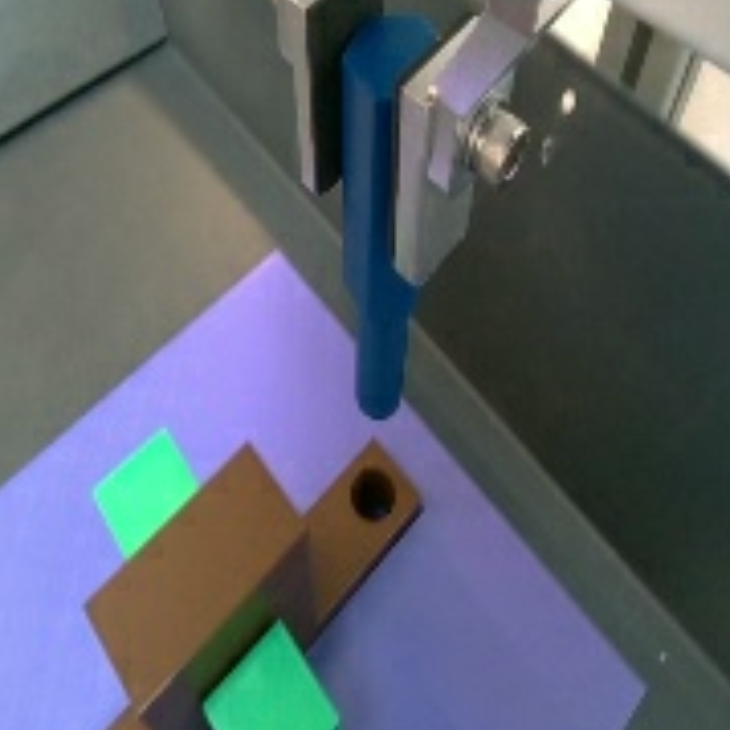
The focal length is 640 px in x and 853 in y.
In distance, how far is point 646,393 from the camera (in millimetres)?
297

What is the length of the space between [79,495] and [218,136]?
0.806ft

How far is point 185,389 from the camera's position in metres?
0.303

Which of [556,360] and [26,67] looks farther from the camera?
[26,67]

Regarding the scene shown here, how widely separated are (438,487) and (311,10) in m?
0.190

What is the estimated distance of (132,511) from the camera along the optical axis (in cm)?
21.8

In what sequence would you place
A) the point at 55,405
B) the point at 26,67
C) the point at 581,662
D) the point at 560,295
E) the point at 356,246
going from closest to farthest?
the point at 356,246, the point at 581,662, the point at 560,295, the point at 55,405, the point at 26,67

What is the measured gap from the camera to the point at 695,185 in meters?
0.255

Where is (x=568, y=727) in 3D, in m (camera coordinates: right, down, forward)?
(0.077, 0.103, 0.246)

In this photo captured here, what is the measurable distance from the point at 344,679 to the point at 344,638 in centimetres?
1.2

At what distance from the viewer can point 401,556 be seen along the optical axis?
10.72 inches

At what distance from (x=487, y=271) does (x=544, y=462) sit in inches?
3.32

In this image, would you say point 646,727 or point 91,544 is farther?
point 646,727

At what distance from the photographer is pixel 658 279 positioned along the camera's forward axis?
0.909ft

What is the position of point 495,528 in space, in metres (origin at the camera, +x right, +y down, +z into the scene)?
(0.056, 0.053, 0.279)

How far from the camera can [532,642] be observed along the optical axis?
259mm

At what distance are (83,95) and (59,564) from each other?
12.24 inches

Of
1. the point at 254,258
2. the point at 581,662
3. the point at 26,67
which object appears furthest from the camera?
the point at 26,67

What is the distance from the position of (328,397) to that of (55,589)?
132mm

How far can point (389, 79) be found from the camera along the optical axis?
0.431 feet

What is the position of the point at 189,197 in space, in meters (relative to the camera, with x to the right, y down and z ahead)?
(-0.120, -0.086, 0.430)

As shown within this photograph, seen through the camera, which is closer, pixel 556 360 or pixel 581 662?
pixel 581 662

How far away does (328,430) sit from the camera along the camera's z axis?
29.6 cm
